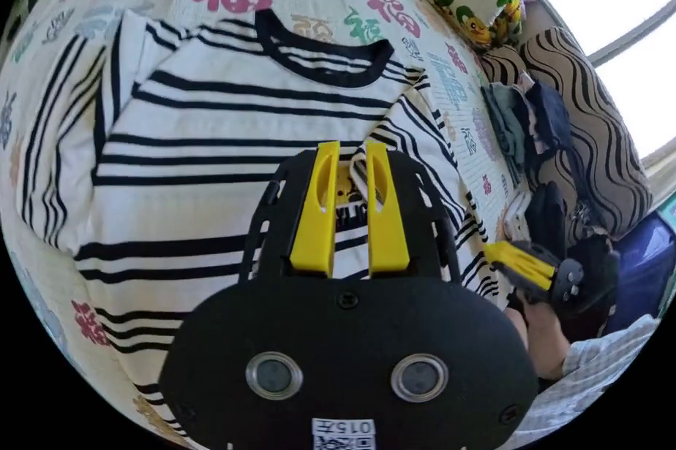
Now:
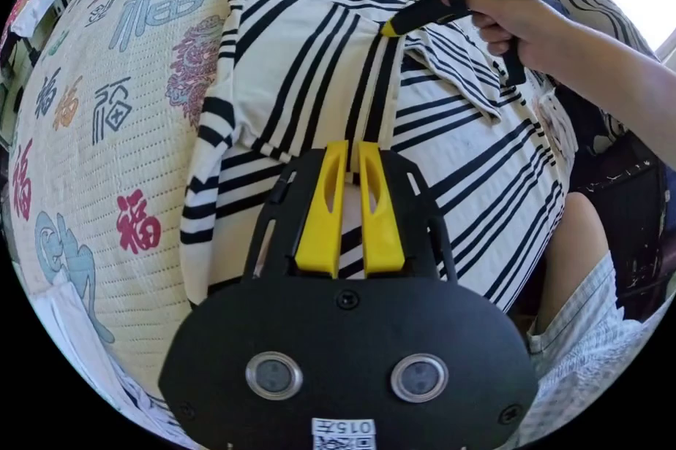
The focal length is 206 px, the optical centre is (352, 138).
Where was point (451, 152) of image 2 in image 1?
hidden
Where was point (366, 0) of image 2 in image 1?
[341, 103]
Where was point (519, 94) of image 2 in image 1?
[482, 230]
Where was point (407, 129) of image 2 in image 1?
hidden
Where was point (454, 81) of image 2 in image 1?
hidden
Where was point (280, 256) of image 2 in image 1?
on the gripper
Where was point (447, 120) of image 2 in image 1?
hidden
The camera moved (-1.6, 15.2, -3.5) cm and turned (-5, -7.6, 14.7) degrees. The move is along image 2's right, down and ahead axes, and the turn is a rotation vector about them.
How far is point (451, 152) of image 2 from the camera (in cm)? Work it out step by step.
Match in image 1: hidden, so can't triangulate
Estimated depth ≈ 21.4 cm
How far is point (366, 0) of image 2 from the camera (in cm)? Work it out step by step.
Match in image 1: (341, 103)
Lens distortion: too large to triangulate
Estimated depth ≈ 27.9 cm
